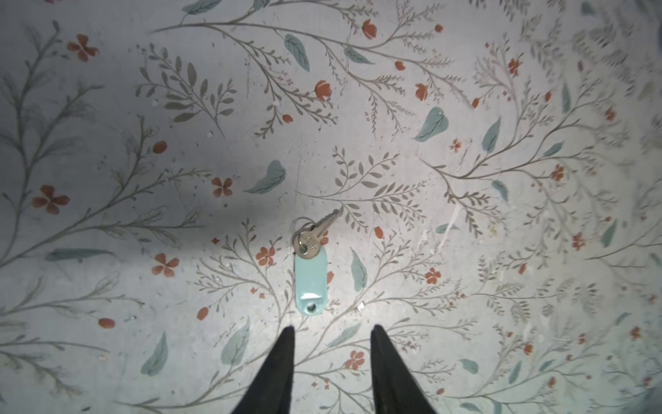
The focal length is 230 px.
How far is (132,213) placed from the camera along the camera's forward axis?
0.434ft

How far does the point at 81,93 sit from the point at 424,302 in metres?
0.257

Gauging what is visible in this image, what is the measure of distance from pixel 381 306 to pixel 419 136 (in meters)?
0.128

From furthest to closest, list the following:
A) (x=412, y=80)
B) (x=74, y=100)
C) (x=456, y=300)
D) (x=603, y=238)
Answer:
(x=603, y=238) → (x=456, y=300) → (x=412, y=80) → (x=74, y=100)

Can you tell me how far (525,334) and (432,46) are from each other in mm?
266

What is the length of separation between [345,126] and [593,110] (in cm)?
26.6

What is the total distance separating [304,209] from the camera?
160 millimetres

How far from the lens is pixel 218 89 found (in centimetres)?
13.9

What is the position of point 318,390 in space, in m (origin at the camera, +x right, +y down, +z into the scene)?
(-0.009, 0.128, 0.173)

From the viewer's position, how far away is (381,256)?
17.9cm

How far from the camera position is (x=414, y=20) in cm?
17.1

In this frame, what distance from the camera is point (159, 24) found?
129 mm

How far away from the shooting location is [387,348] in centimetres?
7.9

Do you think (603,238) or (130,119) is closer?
(130,119)

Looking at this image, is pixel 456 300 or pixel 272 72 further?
pixel 456 300

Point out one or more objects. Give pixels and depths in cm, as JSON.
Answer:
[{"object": "mint-tagged key", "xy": [310, 276], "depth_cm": 16.3}, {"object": "tabletop", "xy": [502, 251], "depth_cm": 21.3}]

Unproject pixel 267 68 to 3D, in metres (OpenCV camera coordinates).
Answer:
(-0.040, -0.082, 0.146)

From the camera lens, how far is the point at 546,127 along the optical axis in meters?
0.217
